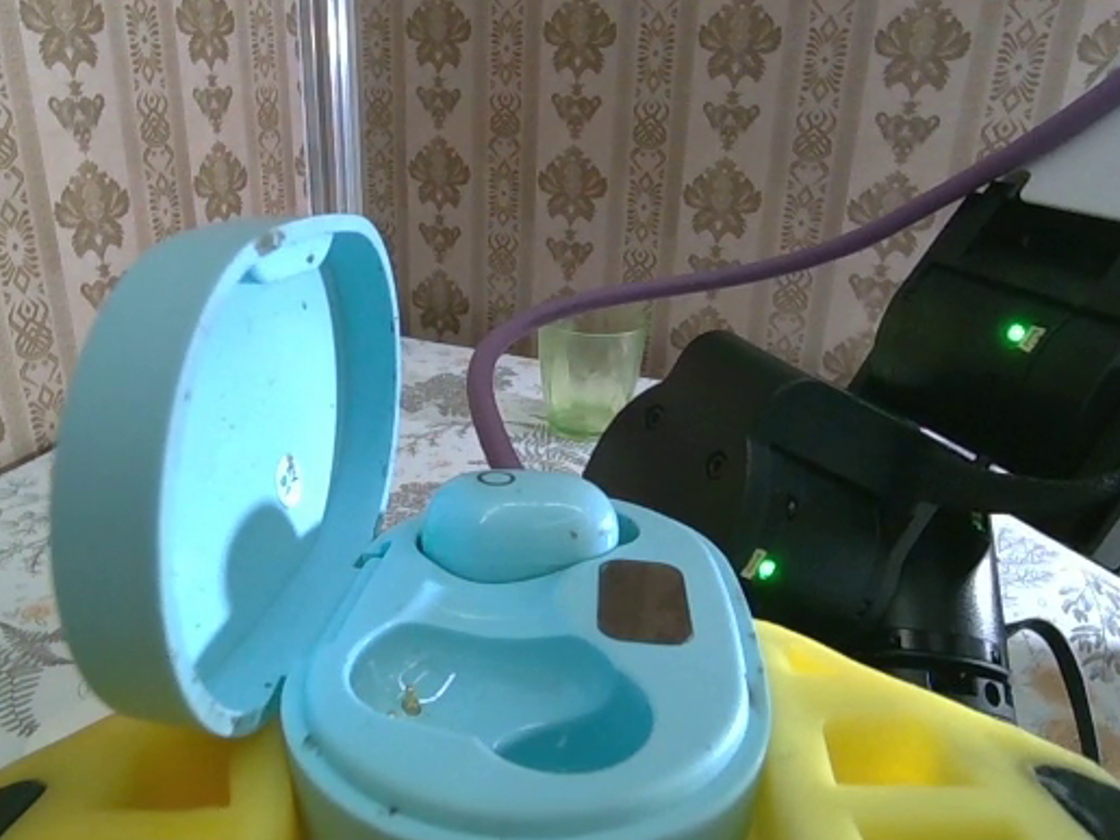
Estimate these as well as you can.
Query: Does a tool sliding straight from the seated earbud at (500, 526) to the lid move toward the image's left edge?
Options: no | yes
Result: yes
Query: If this photo were turned upside down, would the lid show up to the left or right of the seated earbud at (500, 526)?
Options: left | right
Result: right
